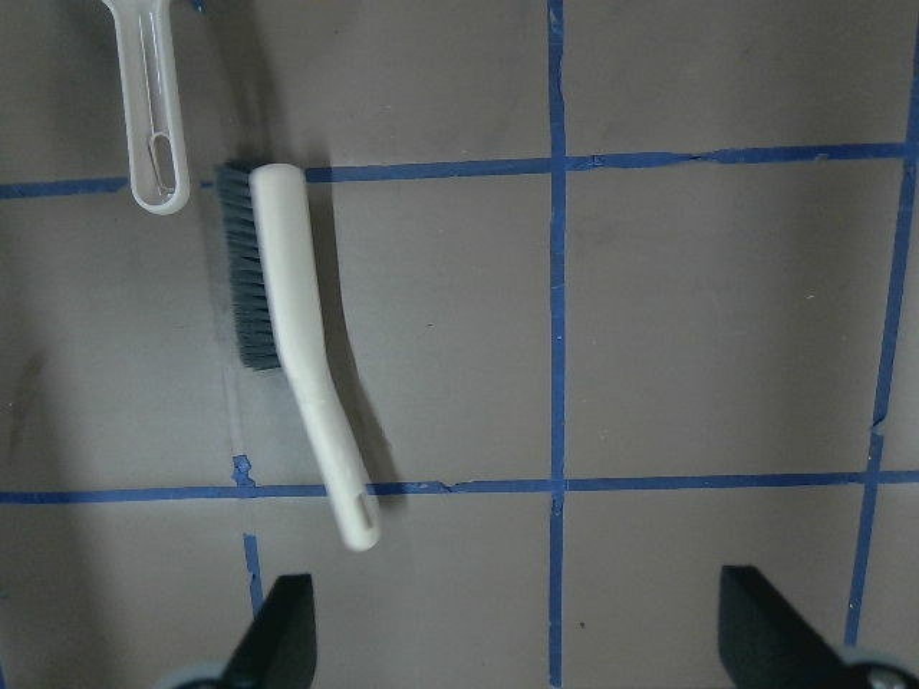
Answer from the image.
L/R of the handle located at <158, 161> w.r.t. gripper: left
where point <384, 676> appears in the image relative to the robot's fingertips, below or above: below
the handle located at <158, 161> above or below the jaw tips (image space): above
